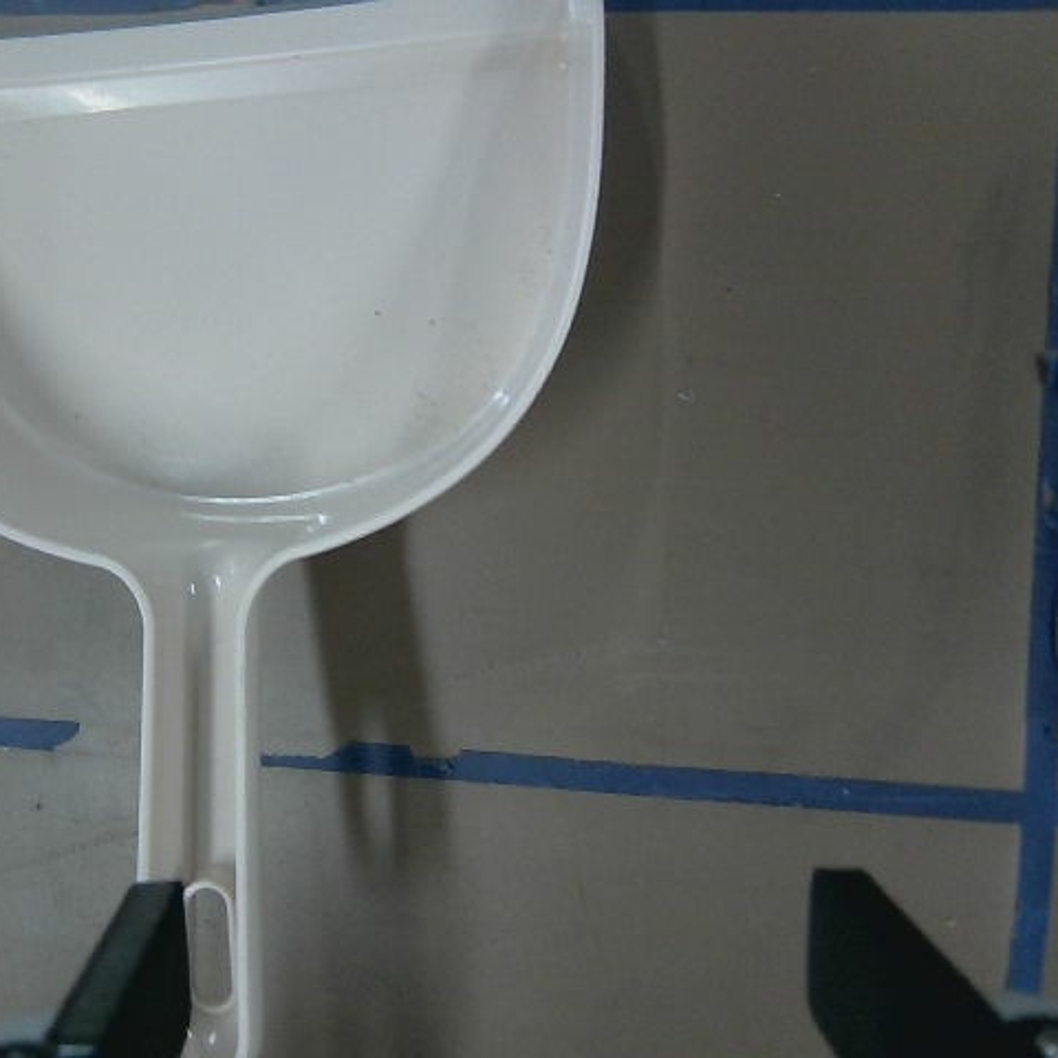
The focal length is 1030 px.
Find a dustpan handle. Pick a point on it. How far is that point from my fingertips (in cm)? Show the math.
Where the fingertips would meet: pixel (489, 898), depth: about 16.0 cm
Dustpan handle: pixel (197, 717), depth: about 26.1 cm
Forward = object depth - fingertip depth = 26.1 - 16.0 = 10.1 cm
Right of the fingertips: about -6.7 cm
Down from the fingertips: about -1.0 cm
Total distance = sqrt(forward^2 + right^2 + down^2) = sqrt(10.1^2 + (-6.7)^2 + (-1.0)^2) = 12.2 cm
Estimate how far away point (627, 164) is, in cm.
30.1
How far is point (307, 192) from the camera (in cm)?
31.1
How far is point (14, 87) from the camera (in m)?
0.32
